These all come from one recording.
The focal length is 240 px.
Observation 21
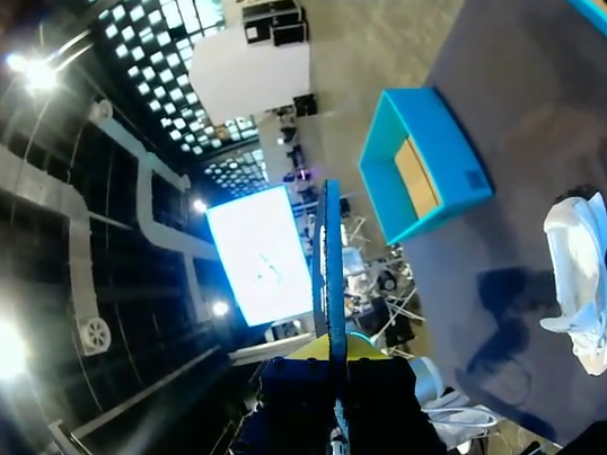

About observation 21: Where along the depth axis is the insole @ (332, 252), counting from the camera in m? 0.10
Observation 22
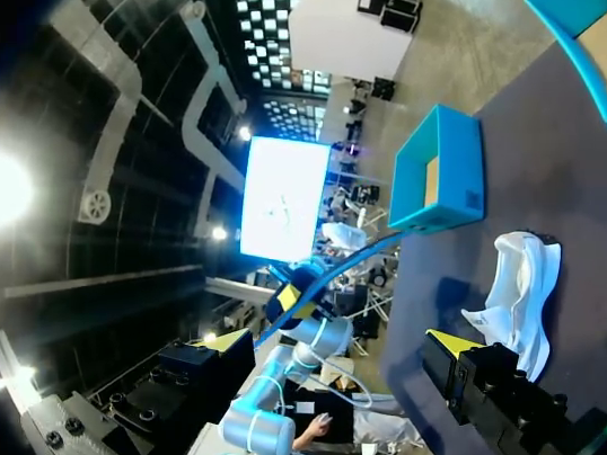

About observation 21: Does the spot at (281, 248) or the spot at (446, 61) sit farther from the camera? spot at (281, 248)
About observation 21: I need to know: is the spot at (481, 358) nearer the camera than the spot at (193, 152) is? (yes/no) Yes
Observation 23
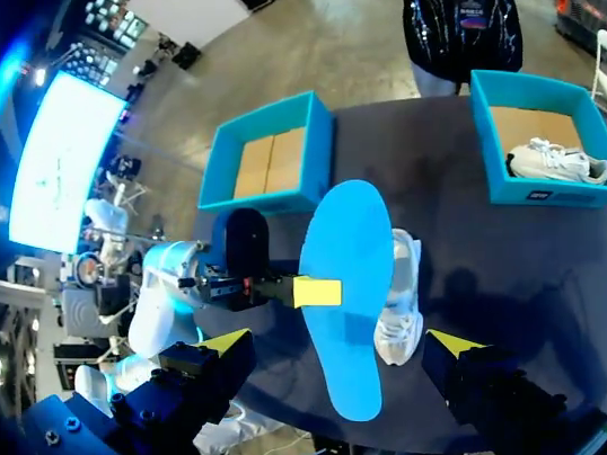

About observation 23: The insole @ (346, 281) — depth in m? 0.20
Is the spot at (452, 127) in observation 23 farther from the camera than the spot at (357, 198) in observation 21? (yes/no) No
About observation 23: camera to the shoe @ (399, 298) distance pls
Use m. 0.34
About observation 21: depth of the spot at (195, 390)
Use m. 4.52
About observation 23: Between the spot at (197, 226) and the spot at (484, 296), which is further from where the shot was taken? spot at (197, 226)
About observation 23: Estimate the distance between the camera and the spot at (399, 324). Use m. 0.38
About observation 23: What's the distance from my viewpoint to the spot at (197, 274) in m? 0.28
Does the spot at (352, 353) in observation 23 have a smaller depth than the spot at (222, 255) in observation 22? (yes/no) Yes
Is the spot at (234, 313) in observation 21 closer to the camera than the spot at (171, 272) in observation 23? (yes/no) No
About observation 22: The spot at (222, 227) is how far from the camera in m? 6.54
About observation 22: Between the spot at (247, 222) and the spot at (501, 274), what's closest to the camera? spot at (501, 274)
